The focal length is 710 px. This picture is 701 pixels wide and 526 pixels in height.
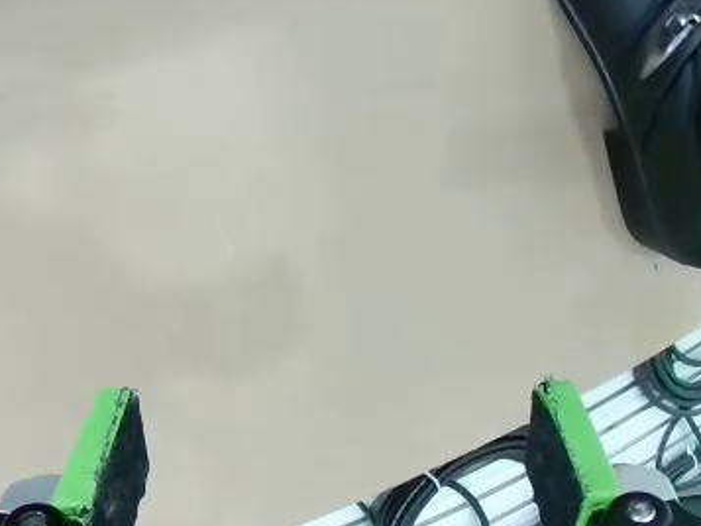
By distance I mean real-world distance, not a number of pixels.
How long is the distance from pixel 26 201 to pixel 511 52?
0.725 feet

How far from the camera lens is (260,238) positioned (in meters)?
0.294

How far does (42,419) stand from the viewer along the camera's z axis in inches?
11.15

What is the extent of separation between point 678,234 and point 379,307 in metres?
0.142

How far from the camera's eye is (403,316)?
12.69 inches

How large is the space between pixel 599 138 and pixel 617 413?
318 millimetres

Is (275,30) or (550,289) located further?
(550,289)

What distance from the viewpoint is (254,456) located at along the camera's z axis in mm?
316

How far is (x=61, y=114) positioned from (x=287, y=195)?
3.87 inches

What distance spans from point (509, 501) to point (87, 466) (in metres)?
0.499

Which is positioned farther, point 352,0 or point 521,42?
point 521,42

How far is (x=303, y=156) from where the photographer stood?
291 millimetres

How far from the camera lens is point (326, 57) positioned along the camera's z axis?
0.285m

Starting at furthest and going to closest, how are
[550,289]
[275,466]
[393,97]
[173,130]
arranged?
[550,289] → [275,466] → [393,97] → [173,130]

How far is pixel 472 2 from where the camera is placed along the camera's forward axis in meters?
0.298

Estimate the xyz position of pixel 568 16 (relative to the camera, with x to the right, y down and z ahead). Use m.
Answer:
(0.103, -0.113, 0.307)

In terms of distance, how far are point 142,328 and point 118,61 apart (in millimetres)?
110

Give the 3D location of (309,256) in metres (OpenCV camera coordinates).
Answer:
(-0.017, -0.003, 0.302)

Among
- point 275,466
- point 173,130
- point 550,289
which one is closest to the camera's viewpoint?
point 173,130

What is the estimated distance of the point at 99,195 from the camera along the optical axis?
0.270 meters

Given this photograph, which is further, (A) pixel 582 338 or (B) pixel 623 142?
(A) pixel 582 338

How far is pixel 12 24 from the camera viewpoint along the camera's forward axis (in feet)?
0.801

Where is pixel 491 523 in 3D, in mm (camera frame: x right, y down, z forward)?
(116, 214, 549)
